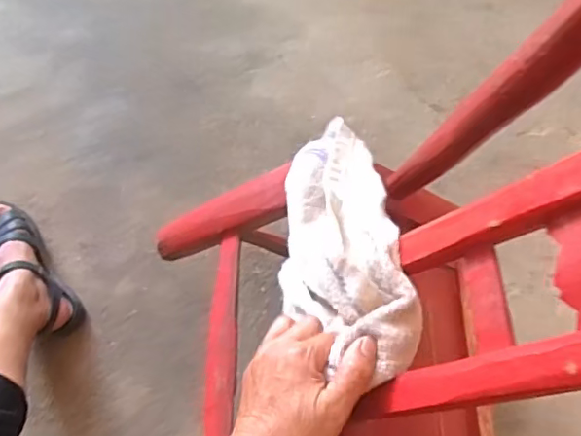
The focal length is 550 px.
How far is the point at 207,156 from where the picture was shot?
0.943 meters

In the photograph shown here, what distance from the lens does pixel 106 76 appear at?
3.199 ft

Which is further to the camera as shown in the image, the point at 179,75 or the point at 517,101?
the point at 179,75

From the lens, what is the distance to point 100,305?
0.832 meters

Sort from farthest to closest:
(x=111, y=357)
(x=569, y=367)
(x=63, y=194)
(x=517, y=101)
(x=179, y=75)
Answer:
(x=179, y=75) > (x=63, y=194) > (x=111, y=357) > (x=517, y=101) > (x=569, y=367)

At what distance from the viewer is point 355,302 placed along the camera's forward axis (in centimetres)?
41.2

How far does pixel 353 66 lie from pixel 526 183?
752mm

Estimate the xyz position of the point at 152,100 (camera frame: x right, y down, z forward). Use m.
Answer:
(-0.240, -0.204, 0.965)

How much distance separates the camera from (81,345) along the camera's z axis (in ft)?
2.664

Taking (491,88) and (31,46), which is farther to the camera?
(31,46)

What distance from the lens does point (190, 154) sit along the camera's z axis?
939mm

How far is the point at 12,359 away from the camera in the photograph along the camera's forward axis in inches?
24.93

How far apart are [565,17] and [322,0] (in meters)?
0.826

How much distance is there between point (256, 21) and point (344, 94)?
0.744ft

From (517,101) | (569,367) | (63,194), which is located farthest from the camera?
(63,194)

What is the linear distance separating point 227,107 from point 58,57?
0.314 meters

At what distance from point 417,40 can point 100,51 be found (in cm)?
59.1

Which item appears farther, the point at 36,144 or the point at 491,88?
the point at 36,144

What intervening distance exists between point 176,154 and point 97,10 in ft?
1.077

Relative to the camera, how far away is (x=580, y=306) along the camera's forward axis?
291 millimetres

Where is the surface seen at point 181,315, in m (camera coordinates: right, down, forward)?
(-0.167, 0.150, 0.850)

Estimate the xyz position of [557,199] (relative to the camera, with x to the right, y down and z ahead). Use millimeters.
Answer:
(145, -10, 301)

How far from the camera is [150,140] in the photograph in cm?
94.2
